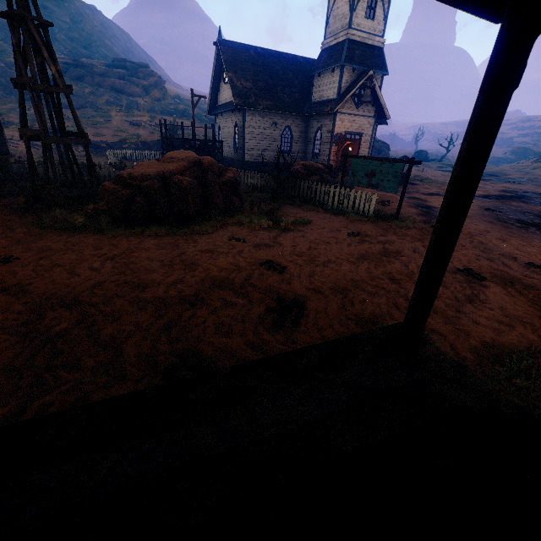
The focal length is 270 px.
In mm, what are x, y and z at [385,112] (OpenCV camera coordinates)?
(9130, -12634, 21562)

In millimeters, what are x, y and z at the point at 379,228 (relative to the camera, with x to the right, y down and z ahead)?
(3890, -1499, 9688)

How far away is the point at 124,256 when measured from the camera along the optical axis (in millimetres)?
6113

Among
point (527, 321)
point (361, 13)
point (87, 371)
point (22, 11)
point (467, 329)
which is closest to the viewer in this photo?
point (87, 371)

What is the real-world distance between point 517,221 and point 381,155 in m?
43.8

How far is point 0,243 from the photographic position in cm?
636

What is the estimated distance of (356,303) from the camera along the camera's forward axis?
4906mm

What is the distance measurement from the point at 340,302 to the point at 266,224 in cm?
472

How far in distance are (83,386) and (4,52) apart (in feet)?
220

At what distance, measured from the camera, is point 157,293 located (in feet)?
15.7

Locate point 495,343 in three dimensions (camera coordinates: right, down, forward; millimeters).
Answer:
(3432, 1114, 4121)

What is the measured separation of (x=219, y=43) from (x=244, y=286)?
2659 centimetres

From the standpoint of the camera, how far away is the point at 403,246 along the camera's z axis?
8.12 metres

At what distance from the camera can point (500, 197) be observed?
20.0 metres

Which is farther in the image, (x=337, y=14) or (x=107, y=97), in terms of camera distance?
(x=107, y=97)

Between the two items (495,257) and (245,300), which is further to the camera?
(495,257)

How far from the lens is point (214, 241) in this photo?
7.42m

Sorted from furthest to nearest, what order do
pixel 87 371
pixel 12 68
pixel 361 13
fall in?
pixel 12 68
pixel 361 13
pixel 87 371

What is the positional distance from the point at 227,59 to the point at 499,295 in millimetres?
26115

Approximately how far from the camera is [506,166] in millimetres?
47938

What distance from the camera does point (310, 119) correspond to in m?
23.8

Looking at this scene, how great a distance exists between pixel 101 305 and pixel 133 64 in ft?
214

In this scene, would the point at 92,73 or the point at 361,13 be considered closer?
the point at 361,13
